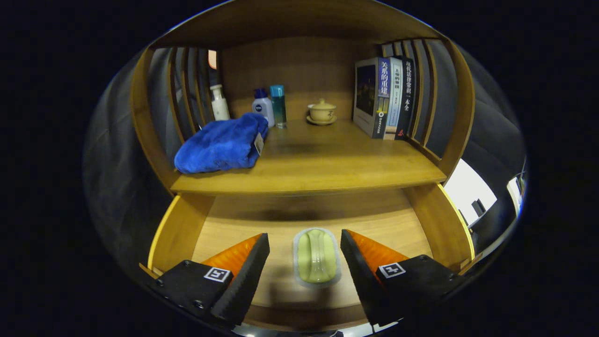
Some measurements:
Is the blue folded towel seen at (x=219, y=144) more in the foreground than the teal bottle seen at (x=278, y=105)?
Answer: Yes.
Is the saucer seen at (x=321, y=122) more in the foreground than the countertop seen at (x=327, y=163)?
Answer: No.
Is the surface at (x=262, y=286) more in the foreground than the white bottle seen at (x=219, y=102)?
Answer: Yes.
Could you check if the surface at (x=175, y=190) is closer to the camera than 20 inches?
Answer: Yes.
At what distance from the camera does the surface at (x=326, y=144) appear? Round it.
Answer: 33 centimetres.
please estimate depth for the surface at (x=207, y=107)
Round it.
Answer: 34 centimetres.
